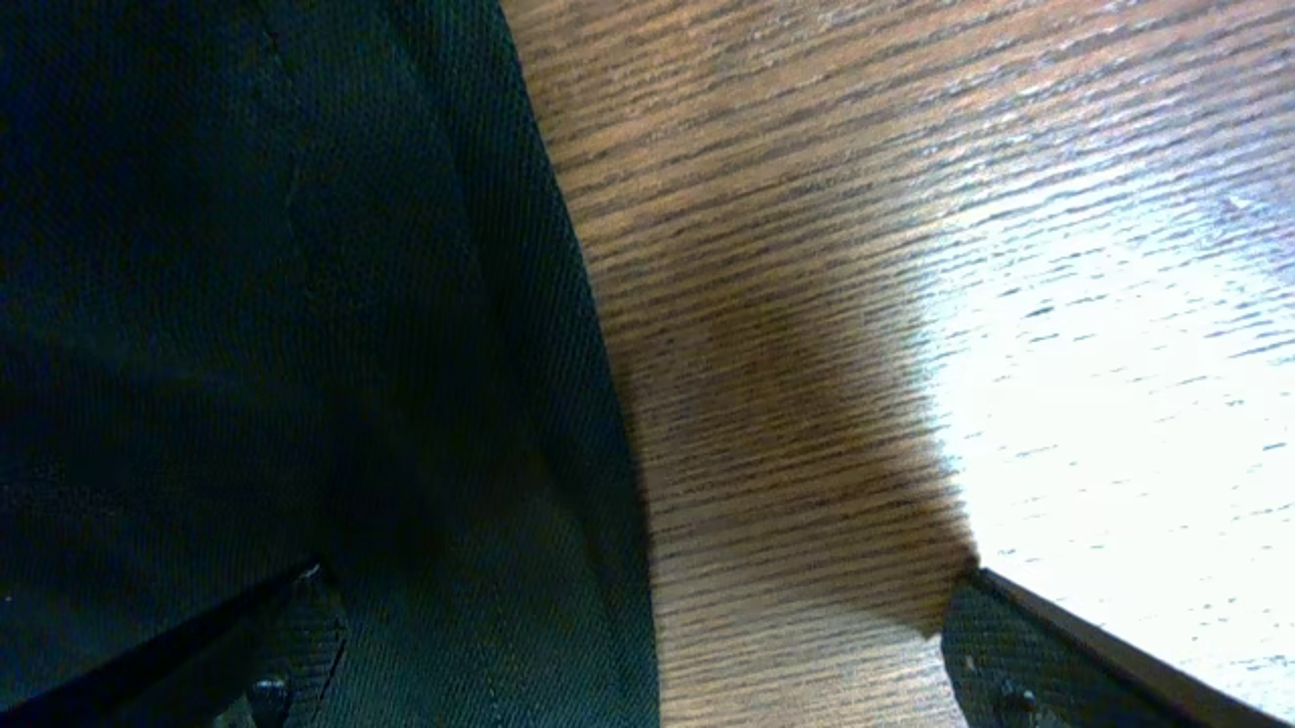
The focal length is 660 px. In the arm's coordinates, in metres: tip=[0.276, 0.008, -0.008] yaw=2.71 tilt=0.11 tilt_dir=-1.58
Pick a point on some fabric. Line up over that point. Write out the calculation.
Fabric: pixel (308, 383)
Where the gripper would land: (641, 585)
Offset right in the picture ~ -0.046 m
Offset up in the picture ~ 0.032 m
Picture right, in the arm's axes = (cos(yaw), sin(yaw)) = (cos(2.71), sin(2.71)) = (-0.908, 0.418)
Picture up, in the arm's axes = (-sin(yaw), cos(yaw)) = (-0.418, -0.908)
Move = offset right * picture right + offset up * picture up = -0.046 * (-0.908, 0.418) + 0.032 * (-0.418, -0.908) = (0.028, -0.048) m
Target = tip + move = (0.276, 0.008) + (0.028, -0.048) = (0.304, -0.040) m
Distance to move = sqrt(0.028**2 + (-0.048)**2) = 0.056 m
Lined up already (within 0.02 m)? 0.056 >= 0.02, so no
